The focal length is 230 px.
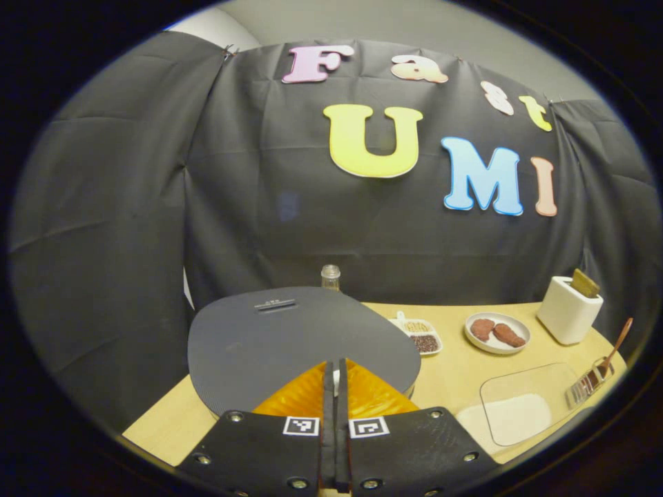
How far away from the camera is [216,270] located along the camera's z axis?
2.651ft

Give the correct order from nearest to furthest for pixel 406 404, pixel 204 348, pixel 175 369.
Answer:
1. pixel 406 404
2. pixel 204 348
3. pixel 175 369

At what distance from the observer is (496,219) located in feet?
2.204

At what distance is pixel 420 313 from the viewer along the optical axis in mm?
608

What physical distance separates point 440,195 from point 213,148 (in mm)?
870

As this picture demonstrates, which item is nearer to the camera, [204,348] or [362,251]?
[204,348]

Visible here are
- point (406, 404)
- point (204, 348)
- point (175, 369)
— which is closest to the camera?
point (406, 404)

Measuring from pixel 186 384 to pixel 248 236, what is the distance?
60.4 cm

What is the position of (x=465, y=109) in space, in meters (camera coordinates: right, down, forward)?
(0.526, -0.633, 0.586)

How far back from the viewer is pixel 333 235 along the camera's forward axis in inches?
29.17

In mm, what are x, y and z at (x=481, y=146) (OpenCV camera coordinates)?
(573, -448, 615)

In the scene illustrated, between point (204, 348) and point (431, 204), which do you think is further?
point (431, 204)

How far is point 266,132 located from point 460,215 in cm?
78.4

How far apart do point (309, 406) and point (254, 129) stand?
0.885m

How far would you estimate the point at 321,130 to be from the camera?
2.190 feet

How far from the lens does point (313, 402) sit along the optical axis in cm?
8.3

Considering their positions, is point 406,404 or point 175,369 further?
point 175,369

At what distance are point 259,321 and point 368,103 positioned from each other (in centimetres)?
83.1

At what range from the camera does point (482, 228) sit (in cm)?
68.7

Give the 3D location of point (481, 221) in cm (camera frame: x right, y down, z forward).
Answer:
(55.7, -11.4, 68.2)

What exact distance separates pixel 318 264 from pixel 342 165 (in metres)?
0.394

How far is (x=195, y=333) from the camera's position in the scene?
20.4cm

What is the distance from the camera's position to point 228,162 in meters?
0.708
